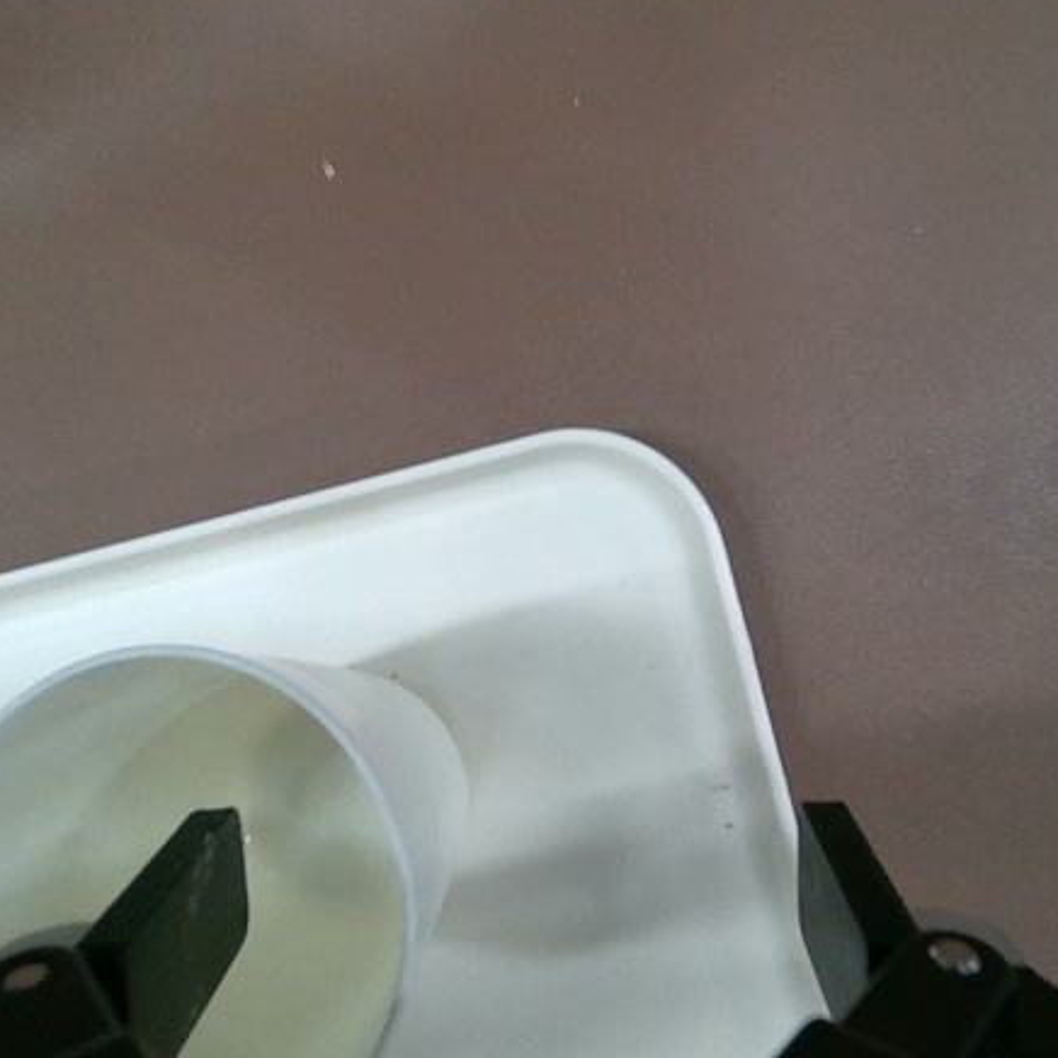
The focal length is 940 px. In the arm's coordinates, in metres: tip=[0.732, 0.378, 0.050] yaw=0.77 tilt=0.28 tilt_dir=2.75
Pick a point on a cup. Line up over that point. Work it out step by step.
Cup: at (360, 862)
Spot straight below the gripper: (557, 776)
Error right in the picture ≈ -0.044 m
Error up in the picture ≈ -0.018 m
Picture right, in the arm's axes = (cos(yaw), sin(yaw)) = (cos(0.77), sin(0.77)) = (0.718, 0.696)
Picture up, in the arm's axes = (-sin(yaw), cos(yaw)) = (-0.696, 0.718)
Move = error right * picture right + error up * picture up = -0.044 * (0.718, 0.696) + (-0.018) * (-0.696, 0.718) = (-0.019, -0.044) m
New position = tip + move = (0.732, 0.378) + (-0.019, -0.044) = (0.713, 0.334) m
Distance to move = sqrt((-0.019)^2 + (-0.044)^2) = 0.048 m
Lined up before moving (within 0.02 m)? 0.048 >= 0.02, so no
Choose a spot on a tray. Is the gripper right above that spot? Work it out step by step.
Tray: at (542, 583)
Spot straight below the gripper: (557, 776)
Error right in the picture ≈ -0.002 m
Error up in the picture ≈ 0.042 m
Picture right, in the arm's axes = (cos(yaw), sin(yaw)) = (cos(0.77), sin(0.77)) = (0.718, 0.696)
Picture up, in the arm's axes = (-sin(yaw), cos(yaw)) = (-0.696, 0.718)
Move = error right * picture right + error up * picture up = -0.002 * (0.718, 0.696) + 0.042 * (-0.696, 0.718) = (-0.031, 0.029) m
New position = tip + move = (0.732, 0.378) + (-0.031, 0.029) = (0.701, 0.407) m
Distance to move = sqrt((-0.031)^2 + 0.029^2) = 0.042 m
Lined up (within 0.02 m)? 0.042 >= 0.02, so no
